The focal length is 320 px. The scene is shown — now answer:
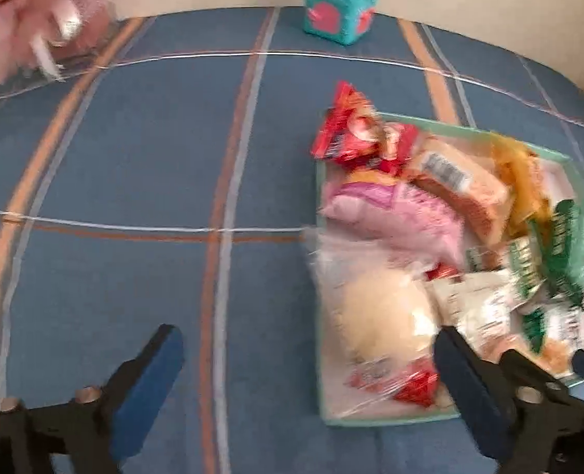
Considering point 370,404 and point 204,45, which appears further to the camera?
point 204,45

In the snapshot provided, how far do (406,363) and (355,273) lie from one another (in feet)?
0.189

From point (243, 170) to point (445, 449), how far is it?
26.0cm

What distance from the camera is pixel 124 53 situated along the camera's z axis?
0.337 meters

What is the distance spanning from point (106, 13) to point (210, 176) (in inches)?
15.14

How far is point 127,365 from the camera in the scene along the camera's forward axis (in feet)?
0.255

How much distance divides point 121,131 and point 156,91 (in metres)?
0.061

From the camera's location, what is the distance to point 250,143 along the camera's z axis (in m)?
0.267

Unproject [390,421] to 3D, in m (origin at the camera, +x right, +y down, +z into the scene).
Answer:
(0.054, 0.103, 0.150)

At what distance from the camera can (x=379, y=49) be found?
0.349 meters

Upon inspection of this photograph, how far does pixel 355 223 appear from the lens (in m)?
0.203

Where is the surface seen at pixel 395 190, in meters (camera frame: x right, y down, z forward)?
(0.068, -0.031, 0.203)

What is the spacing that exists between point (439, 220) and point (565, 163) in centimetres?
23.4

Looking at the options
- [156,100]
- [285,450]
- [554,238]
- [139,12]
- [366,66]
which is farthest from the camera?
[139,12]

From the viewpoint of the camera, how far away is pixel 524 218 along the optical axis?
0.204m

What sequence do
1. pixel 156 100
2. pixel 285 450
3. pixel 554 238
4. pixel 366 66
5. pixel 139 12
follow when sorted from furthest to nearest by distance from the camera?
pixel 139 12
pixel 366 66
pixel 156 100
pixel 554 238
pixel 285 450

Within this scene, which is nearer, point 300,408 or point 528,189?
point 300,408

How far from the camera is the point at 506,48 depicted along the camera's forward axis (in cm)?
41.2

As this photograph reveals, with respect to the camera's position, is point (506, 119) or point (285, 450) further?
point (506, 119)

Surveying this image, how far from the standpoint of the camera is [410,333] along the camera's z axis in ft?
0.492

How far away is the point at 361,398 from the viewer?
180 millimetres

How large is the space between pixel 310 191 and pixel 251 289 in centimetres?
8.9

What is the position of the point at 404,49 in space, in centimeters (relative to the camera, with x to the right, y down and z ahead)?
(14.6, -24.9, 35.3)
